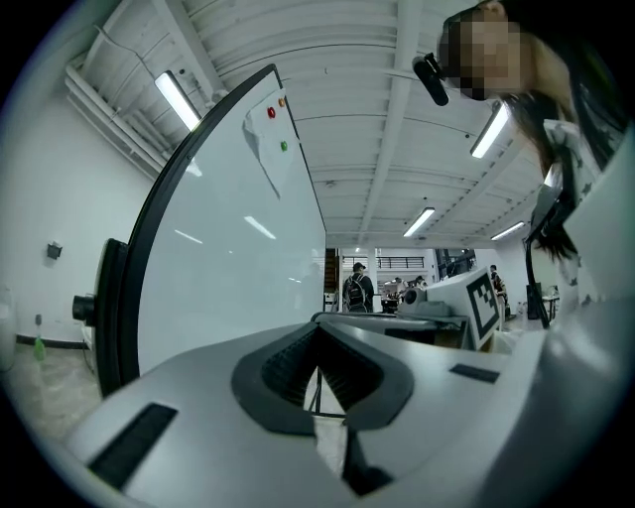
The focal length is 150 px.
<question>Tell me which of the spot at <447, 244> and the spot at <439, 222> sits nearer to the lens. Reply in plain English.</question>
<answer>The spot at <439, 222> is closer.</answer>
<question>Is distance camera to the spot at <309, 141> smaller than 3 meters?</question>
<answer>Yes.</answer>
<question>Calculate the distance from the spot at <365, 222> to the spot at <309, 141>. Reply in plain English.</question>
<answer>Around 2.21 meters, point to point.</answer>
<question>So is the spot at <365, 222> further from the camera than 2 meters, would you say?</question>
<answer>Yes.</answer>
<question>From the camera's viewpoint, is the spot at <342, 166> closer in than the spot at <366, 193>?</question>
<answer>Yes.</answer>
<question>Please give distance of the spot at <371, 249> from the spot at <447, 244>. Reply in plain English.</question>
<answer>Best guess: 2.30 meters.</answer>
